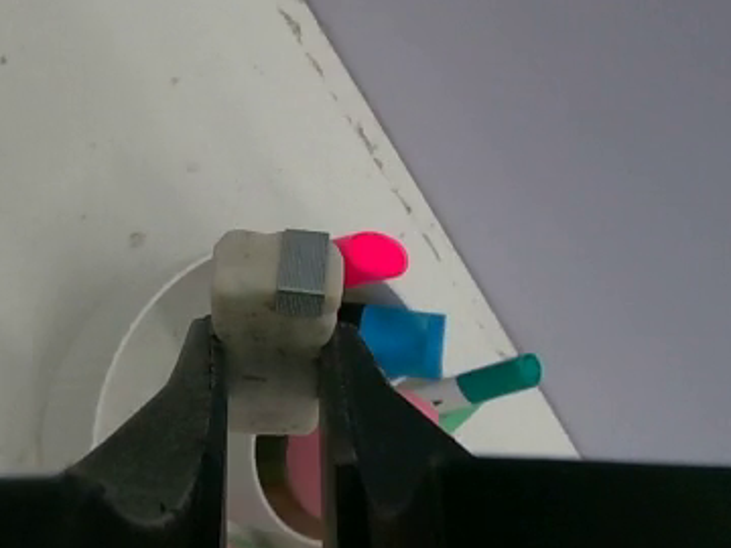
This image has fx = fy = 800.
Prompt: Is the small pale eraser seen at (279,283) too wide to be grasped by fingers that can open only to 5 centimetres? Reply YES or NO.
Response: NO.

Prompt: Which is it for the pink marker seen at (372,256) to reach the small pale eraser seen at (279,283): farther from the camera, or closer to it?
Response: Closer.

